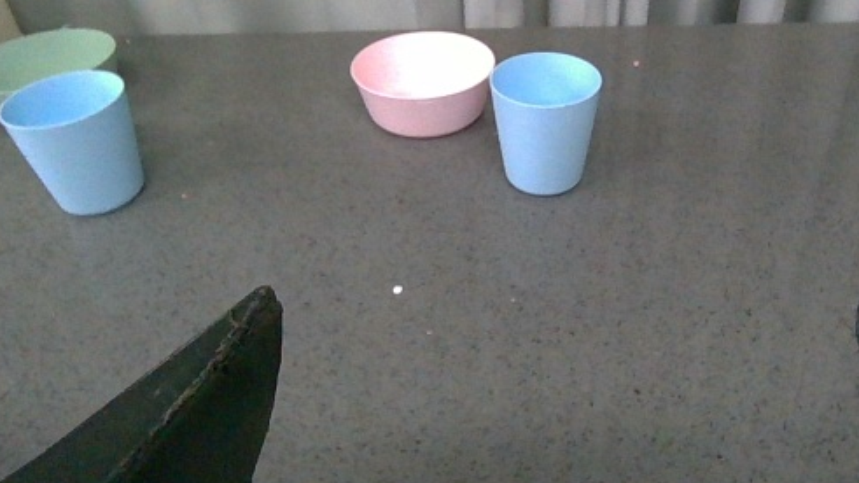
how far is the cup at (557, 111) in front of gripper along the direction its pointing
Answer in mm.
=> 325mm or so.
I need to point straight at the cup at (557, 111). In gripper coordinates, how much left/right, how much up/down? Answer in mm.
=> Shift 21mm right and 136mm down.
